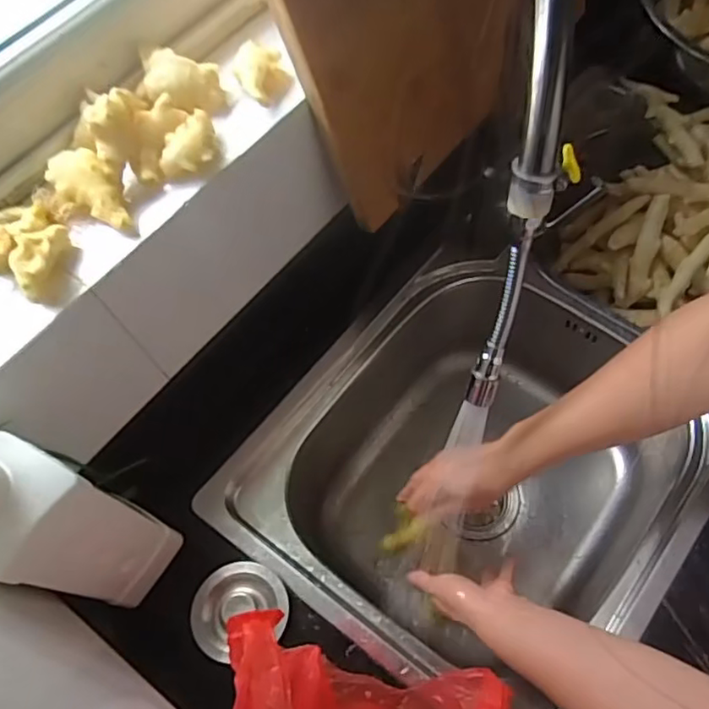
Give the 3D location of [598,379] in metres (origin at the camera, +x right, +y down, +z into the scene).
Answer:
(0.205, 0.022, 0.483)

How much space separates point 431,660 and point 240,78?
519mm

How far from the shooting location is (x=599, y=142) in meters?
0.825

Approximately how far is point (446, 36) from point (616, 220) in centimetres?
32.4

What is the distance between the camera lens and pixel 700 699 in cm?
34.4

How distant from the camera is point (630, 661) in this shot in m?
0.387

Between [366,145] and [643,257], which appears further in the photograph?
[643,257]

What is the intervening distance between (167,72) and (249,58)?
63mm

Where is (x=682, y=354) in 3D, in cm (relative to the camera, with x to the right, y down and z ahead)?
(25.6, 0.1, 44.6)

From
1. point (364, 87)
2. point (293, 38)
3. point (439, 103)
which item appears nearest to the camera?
point (293, 38)

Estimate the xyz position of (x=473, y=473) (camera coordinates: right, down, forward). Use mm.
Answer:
(110, 110, 529)

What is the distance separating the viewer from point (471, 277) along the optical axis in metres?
0.705

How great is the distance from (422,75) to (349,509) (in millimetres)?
498

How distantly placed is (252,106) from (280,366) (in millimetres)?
294

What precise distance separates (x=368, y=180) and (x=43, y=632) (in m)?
0.437

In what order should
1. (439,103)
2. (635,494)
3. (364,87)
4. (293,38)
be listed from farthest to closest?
(635,494) > (439,103) > (364,87) > (293,38)

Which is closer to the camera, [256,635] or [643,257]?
[256,635]

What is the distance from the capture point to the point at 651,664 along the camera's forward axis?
384mm

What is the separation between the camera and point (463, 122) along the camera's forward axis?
632mm

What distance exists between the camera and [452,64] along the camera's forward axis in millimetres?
595

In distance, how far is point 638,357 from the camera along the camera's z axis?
0.465 meters

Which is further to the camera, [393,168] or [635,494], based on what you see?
[635,494]

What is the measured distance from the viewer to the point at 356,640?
51.0 centimetres
